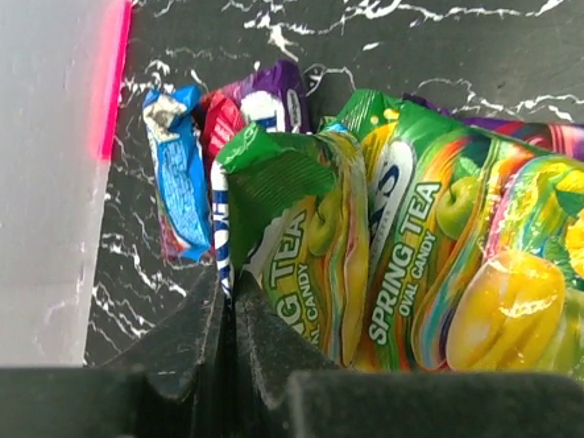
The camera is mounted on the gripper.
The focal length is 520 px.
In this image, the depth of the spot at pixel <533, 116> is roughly 24.6 cm.
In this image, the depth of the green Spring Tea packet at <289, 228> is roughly 15.0 cm.
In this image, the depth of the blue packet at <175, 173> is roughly 31.0 cm.
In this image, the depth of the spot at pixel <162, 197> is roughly 31.8 cm.
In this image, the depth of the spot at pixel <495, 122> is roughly 24.4 cm.
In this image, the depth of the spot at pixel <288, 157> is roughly 13.5 cm.
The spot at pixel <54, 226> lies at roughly 51.4 cm from the camera.
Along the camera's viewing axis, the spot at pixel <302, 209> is 15.3 cm out.
